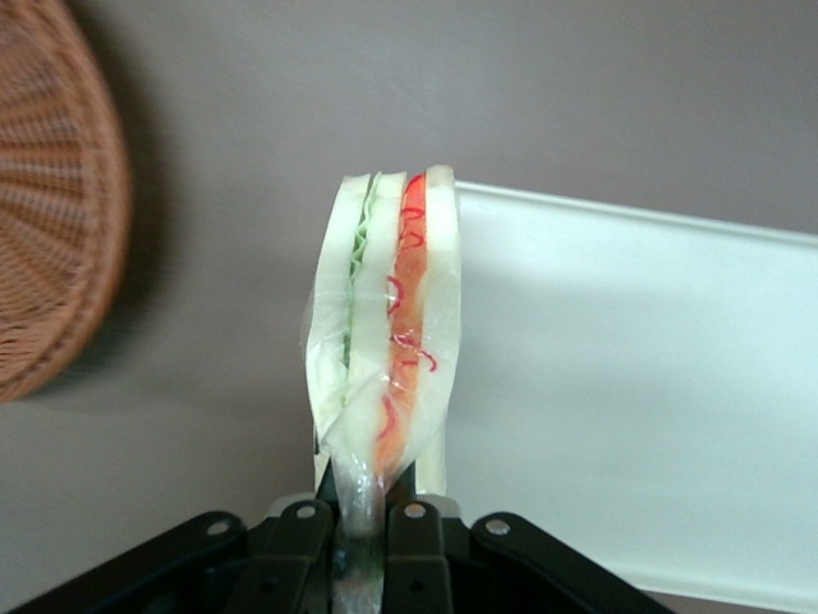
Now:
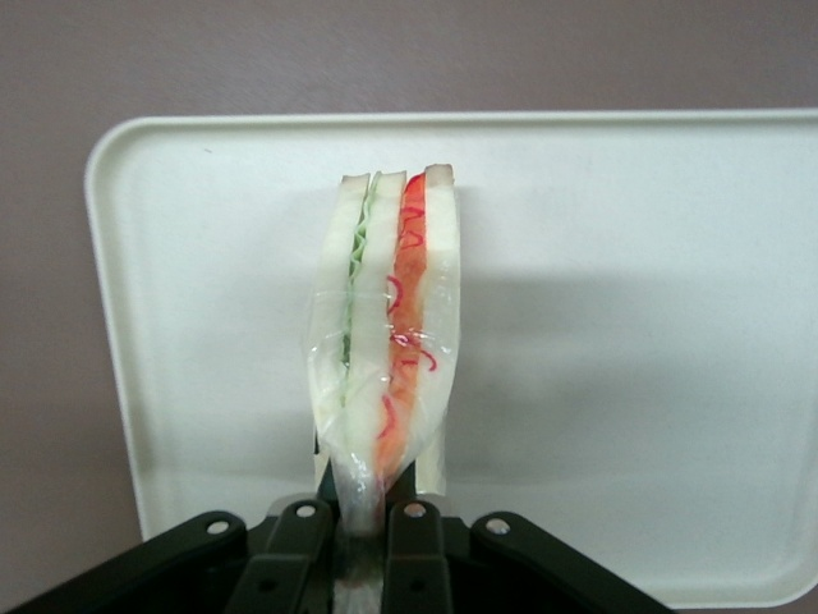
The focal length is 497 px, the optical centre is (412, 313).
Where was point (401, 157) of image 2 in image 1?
[630, 239]
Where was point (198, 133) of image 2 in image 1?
[484, 195]
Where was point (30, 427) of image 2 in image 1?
[290, 388]
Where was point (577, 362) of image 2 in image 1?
[718, 409]
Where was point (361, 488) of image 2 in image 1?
moved
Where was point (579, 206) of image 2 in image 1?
[751, 296]
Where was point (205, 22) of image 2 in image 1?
[510, 116]
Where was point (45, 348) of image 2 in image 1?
hidden
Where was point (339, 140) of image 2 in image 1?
[587, 218]
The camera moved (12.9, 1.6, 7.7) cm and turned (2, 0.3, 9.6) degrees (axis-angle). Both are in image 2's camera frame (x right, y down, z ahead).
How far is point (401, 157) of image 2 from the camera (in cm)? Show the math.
In image 1: (630, 239)
Lens distortion: small
Corrected for the turn = (630, 239) rotated by (-2, -0.3, -9.6) degrees = (612, 222)
Disparity in x = 612 - 401 = 211 px
Pixels from centre = 612 - 412 = 200 px
Depth = (focal length * move right - pixels from centre * move ahead) / disparity = (497 * 12.9 - 200 * 7.7) / 211 = (6411.3 - 1540) / 211 = 4871.3 / 211 = 23.1 cm
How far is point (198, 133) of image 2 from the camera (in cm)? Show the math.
In image 1: (484, 195)
Lens distortion: small
Corrected for the turn = (484, 195) rotated by (-2, -0.3, -9.6) degrees = (462, 203)
Disparity in x = 462 - 198 = 264 px
Pixels from centre = 462 - 412 = 50 px
Depth = (focal length * move right - pixels from centre * move ahead) / disparity = (497 * 12.9 - 50 * 7.7) / 264 = (6411.3 - 385) / 264 = 6026.3 / 264 = 22.8 cm
